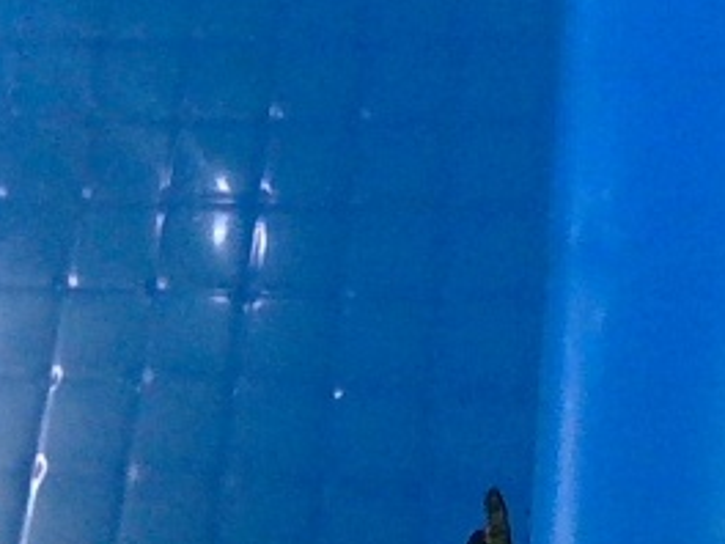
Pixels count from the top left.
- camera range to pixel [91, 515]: 0.232 m
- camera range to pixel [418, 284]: 0.236 m
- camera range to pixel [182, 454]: 0.233 m
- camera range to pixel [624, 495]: 0.065 m
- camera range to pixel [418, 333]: 0.232 m
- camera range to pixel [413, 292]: 0.235 m
